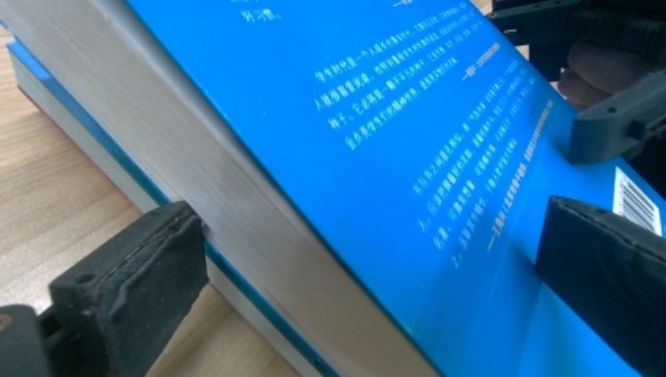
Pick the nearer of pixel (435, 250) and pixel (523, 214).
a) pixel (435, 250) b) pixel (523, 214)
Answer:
a
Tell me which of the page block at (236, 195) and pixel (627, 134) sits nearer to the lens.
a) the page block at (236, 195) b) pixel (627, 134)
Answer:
a
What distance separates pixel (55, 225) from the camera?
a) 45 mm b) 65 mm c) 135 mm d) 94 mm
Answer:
c
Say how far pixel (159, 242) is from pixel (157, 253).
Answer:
3 mm
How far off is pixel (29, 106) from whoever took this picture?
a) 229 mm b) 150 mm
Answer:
b
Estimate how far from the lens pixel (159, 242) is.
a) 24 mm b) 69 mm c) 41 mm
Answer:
b
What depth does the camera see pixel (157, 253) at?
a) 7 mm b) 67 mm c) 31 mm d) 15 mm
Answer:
b
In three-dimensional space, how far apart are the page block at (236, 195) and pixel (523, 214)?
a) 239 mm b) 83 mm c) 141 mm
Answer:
b
